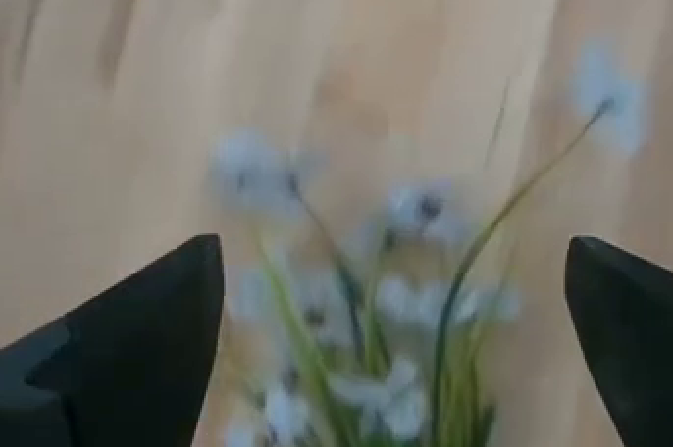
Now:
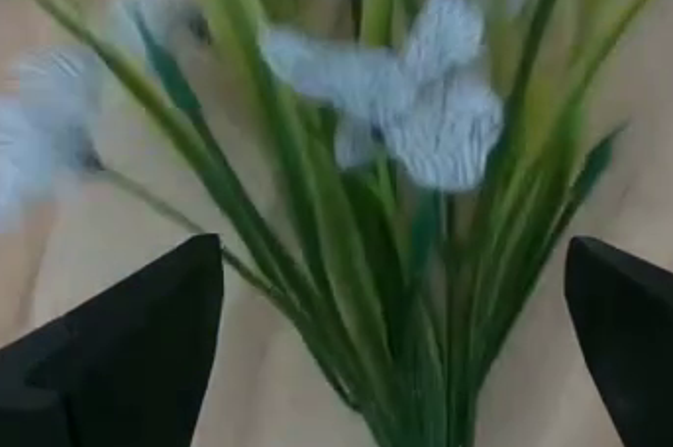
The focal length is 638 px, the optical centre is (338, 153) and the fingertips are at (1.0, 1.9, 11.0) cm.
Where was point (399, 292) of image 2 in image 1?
out of view
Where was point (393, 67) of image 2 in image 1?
[382, 389]
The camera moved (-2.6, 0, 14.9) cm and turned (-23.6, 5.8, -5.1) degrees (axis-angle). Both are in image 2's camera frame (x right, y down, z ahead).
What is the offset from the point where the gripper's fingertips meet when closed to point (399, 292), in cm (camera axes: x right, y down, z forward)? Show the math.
Match in image 1: out of view, so can't triangulate
Depth ≈ 14.6 cm
Right of the camera = (x − centre x) × depth / focal length = (399 − 338) × 14.6 / 638 = 1.4 cm
Down from the camera = (y − centre y) × depth / focal length = (292 − 153) × 14.6 / 638 = 3.2 cm
Offset = (right, down, depth) − fingertips = (1.4, 3.2, 14.6) − (1.0, 1.9, 11.0) = (0.4, 1.3, 3.6) cm
Between the fingers? no
